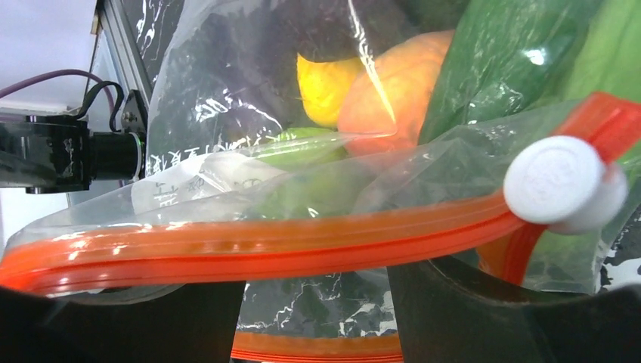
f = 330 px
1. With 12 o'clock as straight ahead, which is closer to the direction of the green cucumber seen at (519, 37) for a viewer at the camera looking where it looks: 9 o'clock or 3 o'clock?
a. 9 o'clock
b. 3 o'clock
b. 3 o'clock
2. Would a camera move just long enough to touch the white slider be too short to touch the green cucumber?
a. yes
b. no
a. yes
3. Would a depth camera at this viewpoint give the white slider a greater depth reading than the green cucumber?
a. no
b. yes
a. no
